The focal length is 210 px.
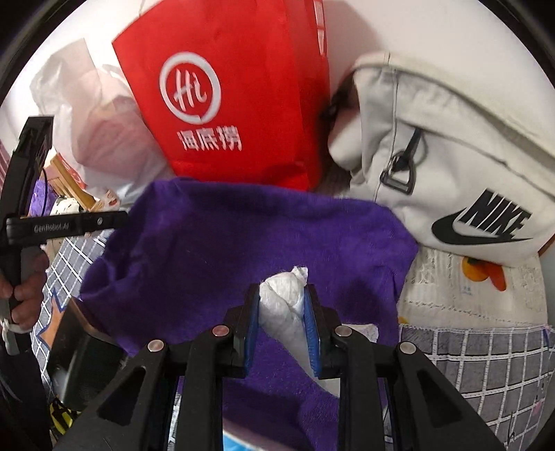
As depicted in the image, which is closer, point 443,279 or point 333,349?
point 333,349

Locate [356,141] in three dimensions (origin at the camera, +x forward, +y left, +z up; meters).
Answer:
(0.188, -0.073, 0.093)

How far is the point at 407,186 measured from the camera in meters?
0.164

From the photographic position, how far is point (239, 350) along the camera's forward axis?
67 millimetres

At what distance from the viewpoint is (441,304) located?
161 millimetres

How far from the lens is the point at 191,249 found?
0.233 m

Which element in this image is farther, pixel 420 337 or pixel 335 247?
pixel 335 247

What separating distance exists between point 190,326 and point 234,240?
105 mm

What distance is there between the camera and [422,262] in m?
0.193

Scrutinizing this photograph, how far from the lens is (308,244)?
0.712 ft

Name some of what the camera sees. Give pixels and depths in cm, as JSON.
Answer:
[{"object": "white Nike bag", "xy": [451, 156], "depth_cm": 12.5}, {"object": "crumpled white wad", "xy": [283, 308], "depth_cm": 10.9}, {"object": "red shopping bag", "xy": [225, 103], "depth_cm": 17.0}, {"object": "purple towel", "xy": [225, 243], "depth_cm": 23.4}]

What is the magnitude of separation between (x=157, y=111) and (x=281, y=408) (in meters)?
0.337

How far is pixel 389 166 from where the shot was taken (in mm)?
170

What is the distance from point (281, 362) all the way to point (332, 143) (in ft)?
0.696

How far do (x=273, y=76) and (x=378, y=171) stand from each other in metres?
0.127

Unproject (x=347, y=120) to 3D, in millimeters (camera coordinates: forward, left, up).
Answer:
(195, -69, 122)

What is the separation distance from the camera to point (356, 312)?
160 millimetres
